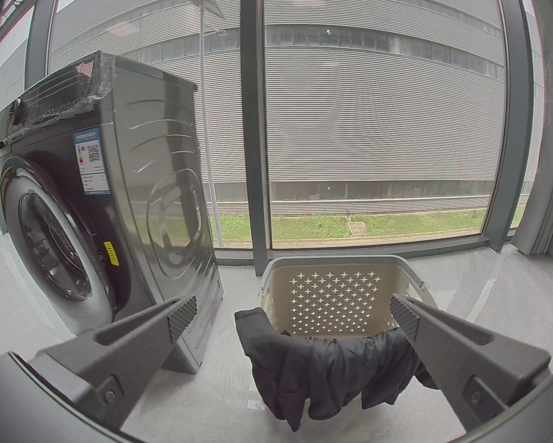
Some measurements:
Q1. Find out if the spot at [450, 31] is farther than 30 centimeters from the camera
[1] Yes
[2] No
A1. 1

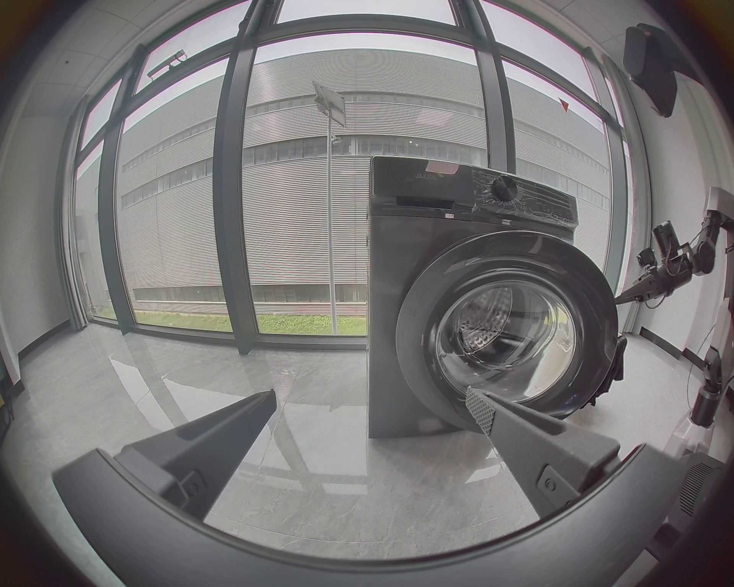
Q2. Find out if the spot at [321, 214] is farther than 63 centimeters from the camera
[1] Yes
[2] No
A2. 1

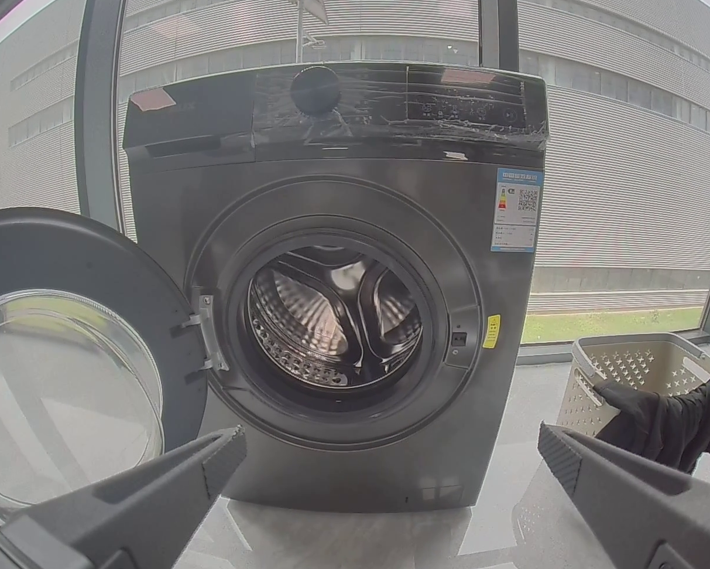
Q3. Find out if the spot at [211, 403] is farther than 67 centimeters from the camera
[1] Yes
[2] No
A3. 2

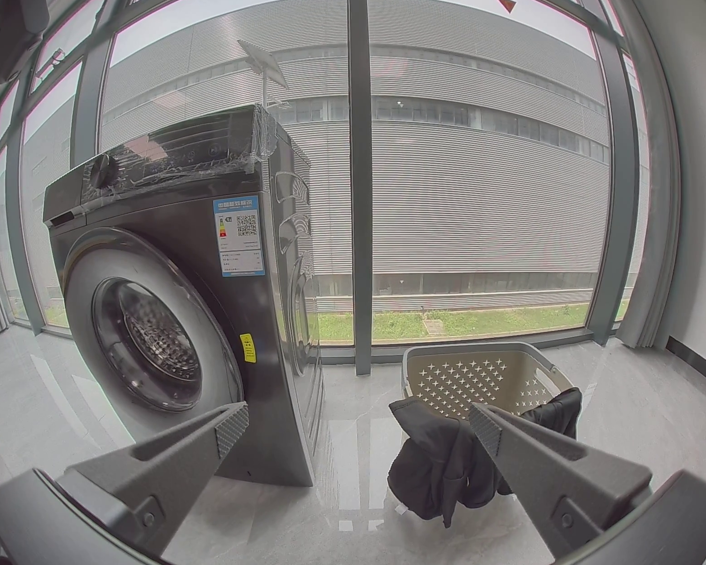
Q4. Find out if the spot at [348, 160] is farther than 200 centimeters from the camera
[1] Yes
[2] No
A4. 2

